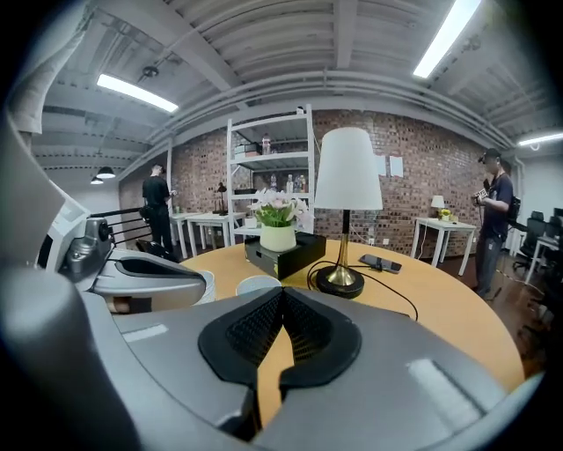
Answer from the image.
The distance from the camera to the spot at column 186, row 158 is 2.3m.
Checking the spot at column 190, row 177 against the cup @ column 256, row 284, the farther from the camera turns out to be the spot at column 190, row 177.
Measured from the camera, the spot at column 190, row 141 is 2.2m away.
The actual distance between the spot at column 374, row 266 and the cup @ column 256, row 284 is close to 0.4m.
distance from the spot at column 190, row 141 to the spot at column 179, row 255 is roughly 2.3m
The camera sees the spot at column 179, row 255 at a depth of 2.0m.
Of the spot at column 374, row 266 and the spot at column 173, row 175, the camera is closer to the spot at column 374, row 266.
